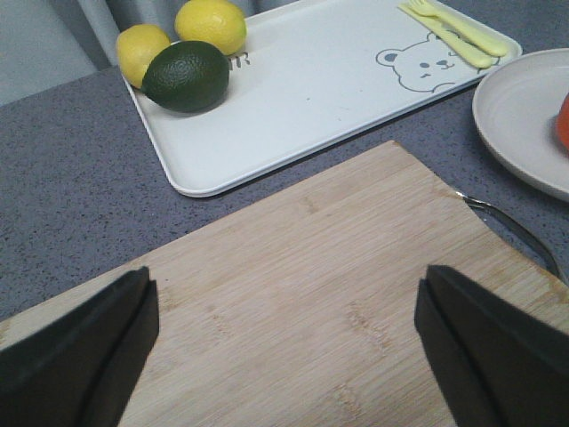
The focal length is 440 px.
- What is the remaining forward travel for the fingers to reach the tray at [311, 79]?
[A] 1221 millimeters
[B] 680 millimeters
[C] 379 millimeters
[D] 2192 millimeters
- C
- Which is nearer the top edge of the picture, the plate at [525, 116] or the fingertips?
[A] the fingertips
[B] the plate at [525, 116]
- B
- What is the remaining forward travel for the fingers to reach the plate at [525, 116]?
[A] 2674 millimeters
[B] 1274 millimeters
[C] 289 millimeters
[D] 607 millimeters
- C
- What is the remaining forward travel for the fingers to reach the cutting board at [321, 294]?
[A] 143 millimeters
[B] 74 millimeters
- A
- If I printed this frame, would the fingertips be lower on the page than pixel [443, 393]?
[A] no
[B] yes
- A
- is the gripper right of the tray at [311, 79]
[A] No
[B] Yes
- A
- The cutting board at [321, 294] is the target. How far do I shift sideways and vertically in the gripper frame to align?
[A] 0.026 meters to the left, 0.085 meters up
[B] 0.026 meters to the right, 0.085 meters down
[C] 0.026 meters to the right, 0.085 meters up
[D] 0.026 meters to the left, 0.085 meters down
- B
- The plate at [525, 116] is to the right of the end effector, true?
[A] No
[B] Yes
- B
